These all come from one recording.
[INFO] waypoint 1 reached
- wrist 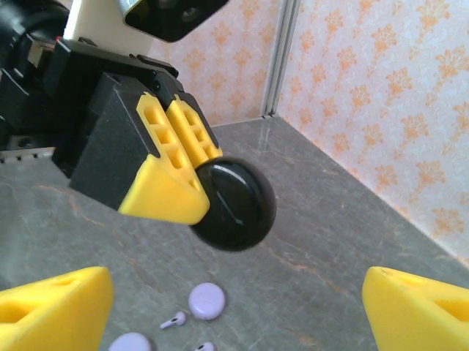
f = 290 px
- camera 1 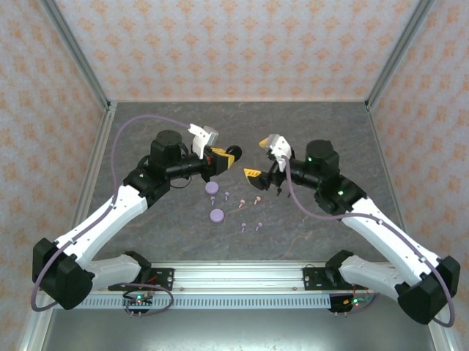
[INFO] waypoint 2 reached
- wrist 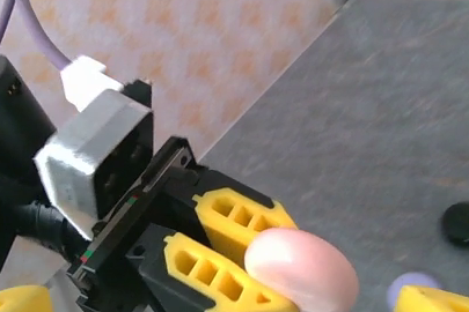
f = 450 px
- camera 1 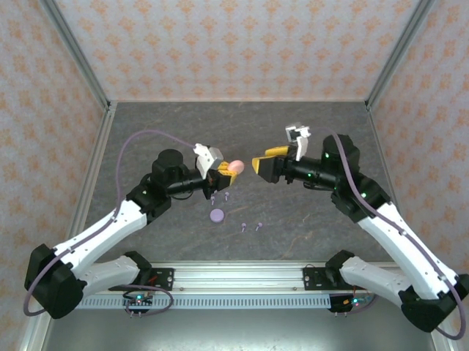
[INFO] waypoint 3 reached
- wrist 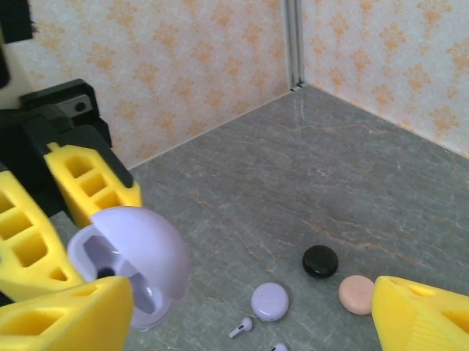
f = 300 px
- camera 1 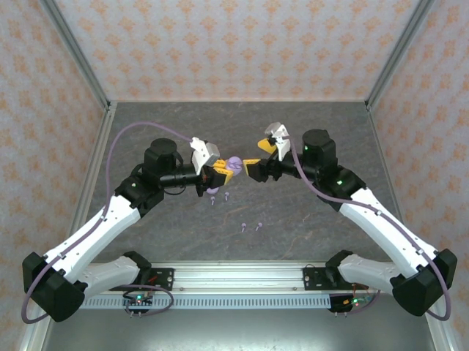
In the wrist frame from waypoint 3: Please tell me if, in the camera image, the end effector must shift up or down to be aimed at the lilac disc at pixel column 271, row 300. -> Down
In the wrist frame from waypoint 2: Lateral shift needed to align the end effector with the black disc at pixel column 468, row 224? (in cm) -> 23.6cm right
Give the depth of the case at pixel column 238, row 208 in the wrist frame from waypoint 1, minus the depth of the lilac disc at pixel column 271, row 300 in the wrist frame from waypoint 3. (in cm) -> -25.2cm
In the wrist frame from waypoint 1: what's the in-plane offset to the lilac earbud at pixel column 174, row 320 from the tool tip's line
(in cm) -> 8.2cm left, 26.4cm down
